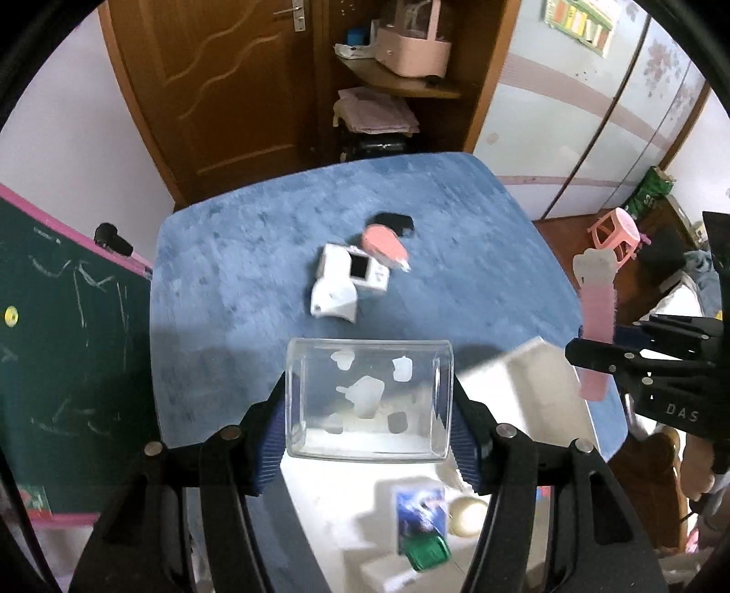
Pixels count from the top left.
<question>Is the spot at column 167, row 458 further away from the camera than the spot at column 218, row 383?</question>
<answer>no</answer>
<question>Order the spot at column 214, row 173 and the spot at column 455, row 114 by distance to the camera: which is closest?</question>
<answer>the spot at column 455, row 114</answer>
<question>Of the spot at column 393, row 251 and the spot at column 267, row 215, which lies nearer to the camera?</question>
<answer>the spot at column 393, row 251</answer>
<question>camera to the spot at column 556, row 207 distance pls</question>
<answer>approximately 49.8 inches</answer>
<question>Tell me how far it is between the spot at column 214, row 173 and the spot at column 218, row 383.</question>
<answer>approximately 51.5 inches</answer>
